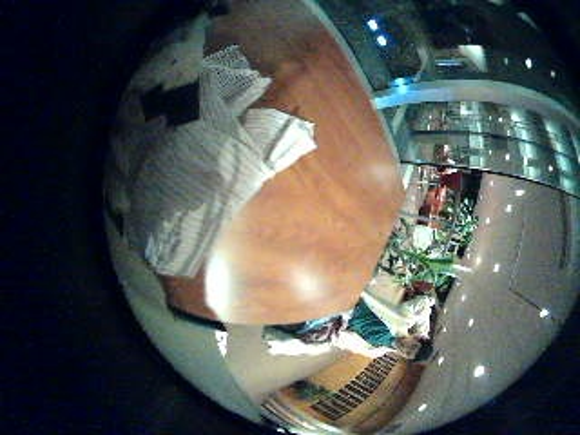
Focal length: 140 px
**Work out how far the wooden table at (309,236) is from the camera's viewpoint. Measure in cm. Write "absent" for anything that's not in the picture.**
26.1 centimetres.

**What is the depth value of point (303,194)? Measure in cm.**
23.9 centimetres.

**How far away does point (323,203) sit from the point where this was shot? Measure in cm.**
27.8 centimetres.

